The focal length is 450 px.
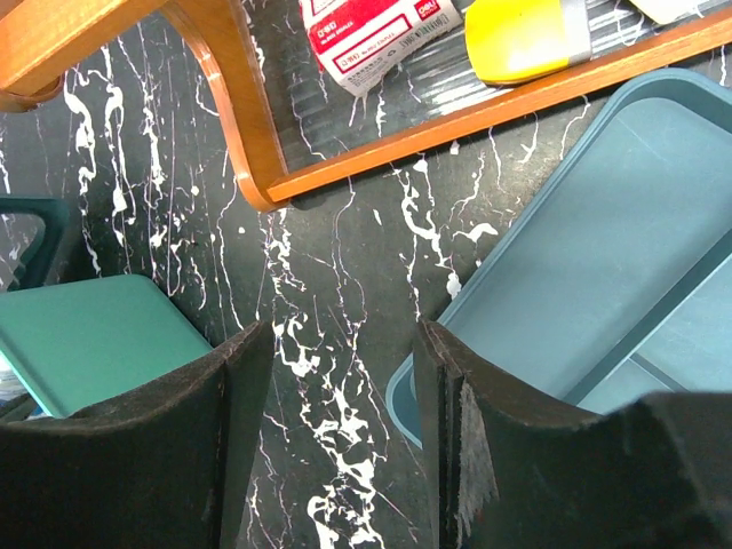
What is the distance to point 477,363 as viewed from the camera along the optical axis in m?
0.102

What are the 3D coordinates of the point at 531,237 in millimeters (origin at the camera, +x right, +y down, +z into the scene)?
(86, -22, 234)

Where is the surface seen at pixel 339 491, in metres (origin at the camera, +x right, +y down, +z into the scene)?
(-0.020, 0.150, 0.316)

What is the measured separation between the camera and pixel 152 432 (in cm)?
6.2

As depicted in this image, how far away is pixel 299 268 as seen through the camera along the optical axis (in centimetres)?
29.8

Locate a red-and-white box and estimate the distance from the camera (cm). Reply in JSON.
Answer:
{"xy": [372, 39], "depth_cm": 21.9}

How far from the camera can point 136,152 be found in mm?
339

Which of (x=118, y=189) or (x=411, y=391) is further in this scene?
(x=118, y=189)

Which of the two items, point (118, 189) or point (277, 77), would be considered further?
point (118, 189)

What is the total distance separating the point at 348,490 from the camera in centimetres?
31.3

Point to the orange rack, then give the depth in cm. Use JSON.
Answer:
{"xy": [241, 137], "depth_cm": 25.3}

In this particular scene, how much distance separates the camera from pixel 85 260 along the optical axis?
38.3 cm

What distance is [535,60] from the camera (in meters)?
0.201

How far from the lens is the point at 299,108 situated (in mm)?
278

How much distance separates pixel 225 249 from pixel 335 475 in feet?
0.580

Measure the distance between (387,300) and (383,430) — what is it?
8.7 cm

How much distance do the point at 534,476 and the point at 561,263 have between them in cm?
19.6

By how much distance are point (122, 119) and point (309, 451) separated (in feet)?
0.933

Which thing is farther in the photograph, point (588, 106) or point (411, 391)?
point (411, 391)
